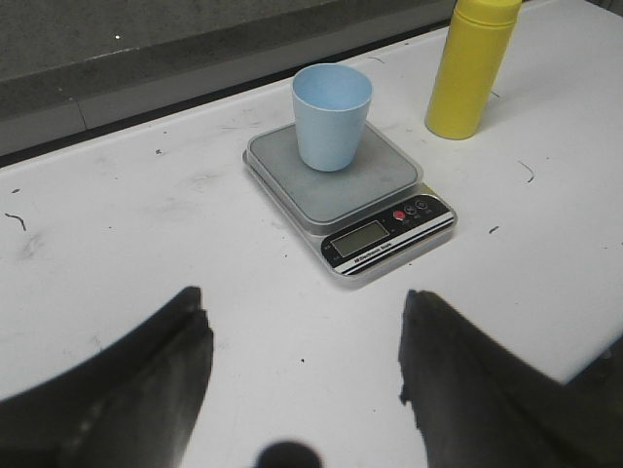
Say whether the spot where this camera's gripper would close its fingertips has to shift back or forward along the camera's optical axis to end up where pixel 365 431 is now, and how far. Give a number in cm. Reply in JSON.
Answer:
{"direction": "forward", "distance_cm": 22.9}

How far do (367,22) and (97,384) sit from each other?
68.8 centimetres

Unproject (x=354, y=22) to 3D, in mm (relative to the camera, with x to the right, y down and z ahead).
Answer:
(58, -259, 655)

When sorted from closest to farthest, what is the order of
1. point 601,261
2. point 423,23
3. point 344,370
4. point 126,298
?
1. point 344,370
2. point 126,298
3. point 601,261
4. point 423,23

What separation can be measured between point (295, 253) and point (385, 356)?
125 millimetres

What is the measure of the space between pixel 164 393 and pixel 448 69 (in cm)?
52.0

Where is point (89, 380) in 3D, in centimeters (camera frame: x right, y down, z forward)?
(-3.2, 2.4, 7.0)

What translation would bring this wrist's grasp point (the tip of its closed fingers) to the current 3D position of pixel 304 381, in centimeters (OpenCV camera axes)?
(-0.6, 9.5, 25.2)

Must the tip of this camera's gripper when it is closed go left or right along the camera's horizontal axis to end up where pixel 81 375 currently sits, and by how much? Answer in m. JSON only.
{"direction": "left", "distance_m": 0.034}

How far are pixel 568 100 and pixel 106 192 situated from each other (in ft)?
1.94

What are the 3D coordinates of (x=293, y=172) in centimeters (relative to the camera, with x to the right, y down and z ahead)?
(-1.8, -4.2, 47.4)

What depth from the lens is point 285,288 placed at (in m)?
0.42

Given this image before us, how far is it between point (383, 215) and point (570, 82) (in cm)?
41.7

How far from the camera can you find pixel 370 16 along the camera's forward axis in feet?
2.17

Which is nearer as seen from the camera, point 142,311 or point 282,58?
point 142,311

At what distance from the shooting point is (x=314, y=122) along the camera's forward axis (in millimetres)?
424

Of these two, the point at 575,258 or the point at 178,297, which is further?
the point at 575,258

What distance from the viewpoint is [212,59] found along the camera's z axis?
1.864 feet

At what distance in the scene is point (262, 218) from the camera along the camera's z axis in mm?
480

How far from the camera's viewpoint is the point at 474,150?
571 millimetres

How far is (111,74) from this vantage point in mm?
512

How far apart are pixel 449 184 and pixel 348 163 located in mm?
125

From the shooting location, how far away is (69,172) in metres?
0.51

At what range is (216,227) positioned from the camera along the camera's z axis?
1.538 ft

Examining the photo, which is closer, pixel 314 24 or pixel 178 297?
pixel 178 297

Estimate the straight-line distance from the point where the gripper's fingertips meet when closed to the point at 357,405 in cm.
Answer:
26.8

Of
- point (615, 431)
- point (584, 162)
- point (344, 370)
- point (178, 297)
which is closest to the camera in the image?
point (615, 431)
